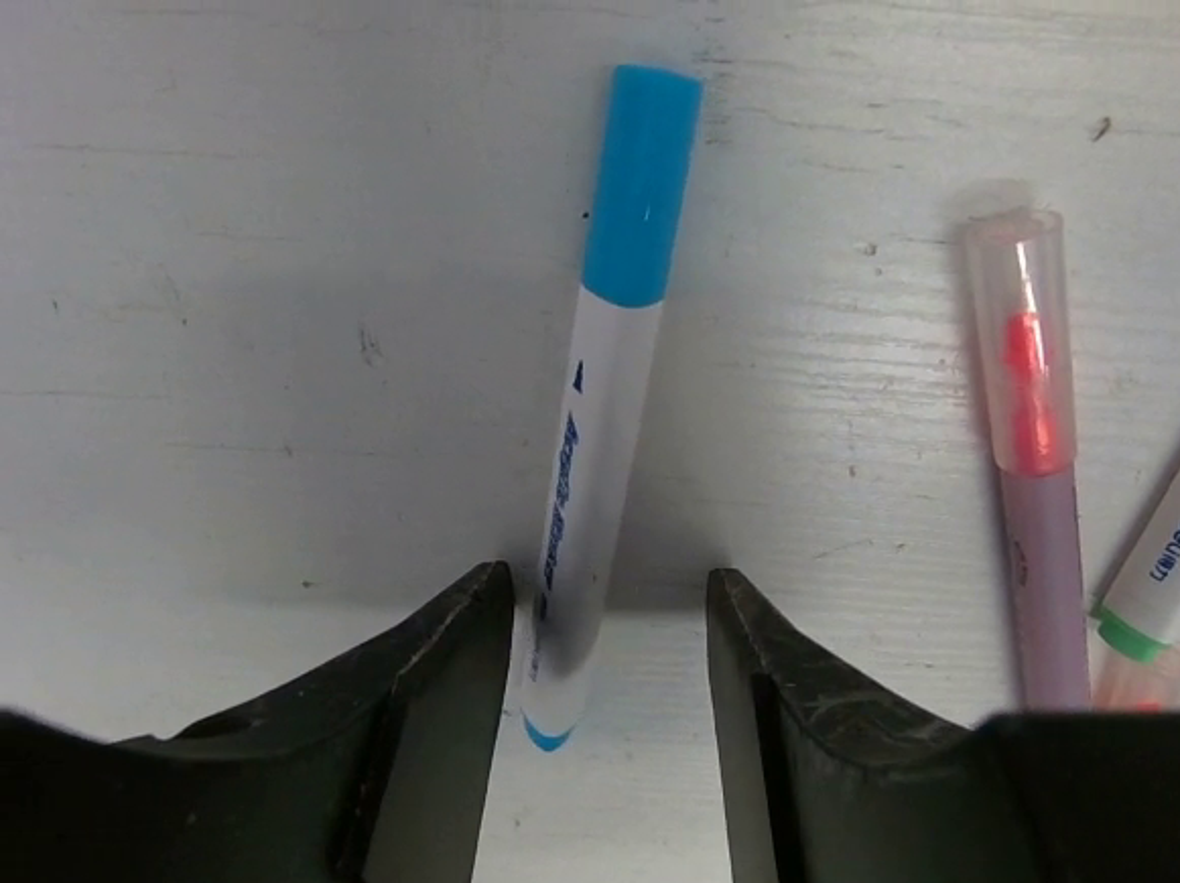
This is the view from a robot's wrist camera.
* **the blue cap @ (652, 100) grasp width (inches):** 0.5
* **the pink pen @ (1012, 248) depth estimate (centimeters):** 11.1
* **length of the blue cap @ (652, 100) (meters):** 0.032
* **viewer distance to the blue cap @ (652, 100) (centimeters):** 10.3
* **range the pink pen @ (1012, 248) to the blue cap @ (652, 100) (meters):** 0.054
